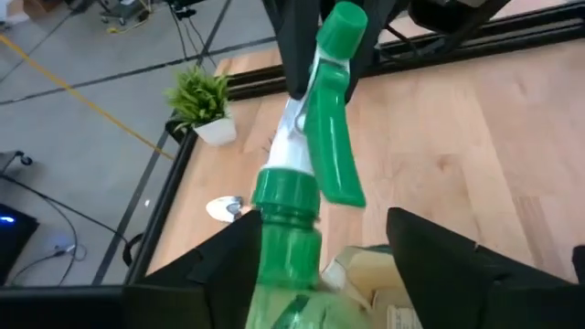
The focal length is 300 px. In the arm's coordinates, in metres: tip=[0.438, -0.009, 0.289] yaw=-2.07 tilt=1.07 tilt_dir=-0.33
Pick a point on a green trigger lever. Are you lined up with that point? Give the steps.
Green trigger lever: pixel (331, 145)
Where the gripper would land if it went straight down: (322, 218)
Error right in the image ≈ 0.010 m
Error up in the image ≈ 0.004 m
Image right, in the arm's axes = (cos(yaw), sin(yaw)) = (cos(-2.07), sin(-2.07)) = (-0.479, -0.878)
Image up, in the arm's axes = (-sin(yaw), cos(yaw)) = (0.878, -0.479)
Move = error right × image right + error up × image up = 0.010 × (-0.479, -0.878) + 0.004 × (0.878, -0.479) = (-0.001, -0.011) m
New position = tip + move = (0.438, -0.009) + (-0.001, -0.011) = (0.437, -0.020) m
Length of the move = √((-0.001)² + (-0.011)²) = 0.011 m
Lined up (within 0.02 m)? 0.011 < 0.02, so yes
